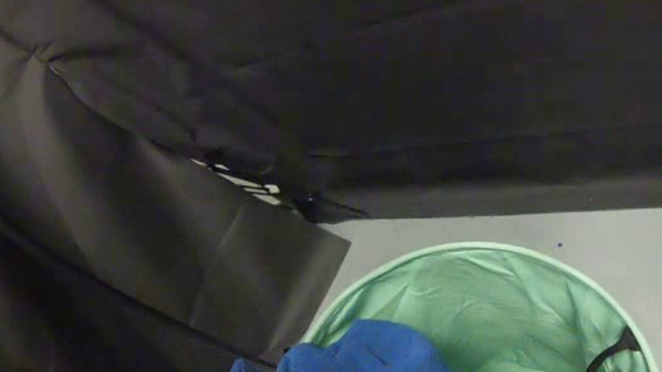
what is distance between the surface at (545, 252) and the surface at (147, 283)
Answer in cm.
~94.2 centimetres
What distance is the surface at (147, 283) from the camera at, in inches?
~34.0 inches
